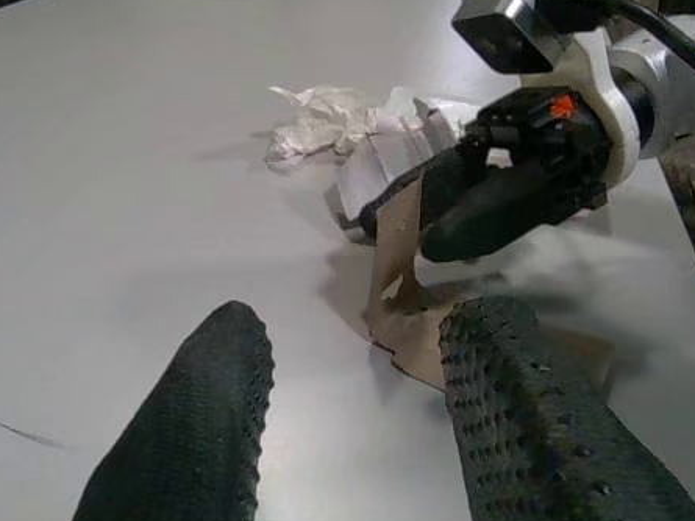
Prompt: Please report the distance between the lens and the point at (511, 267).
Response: about 35.7 cm

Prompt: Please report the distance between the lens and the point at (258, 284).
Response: about 32.1 cm

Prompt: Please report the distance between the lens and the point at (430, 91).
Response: about 55.4 cm

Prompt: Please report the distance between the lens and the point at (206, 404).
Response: about 7.0 cm

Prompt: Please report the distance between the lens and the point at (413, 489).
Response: about 23.2 cm

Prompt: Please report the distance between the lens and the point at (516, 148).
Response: about 29.8 cm

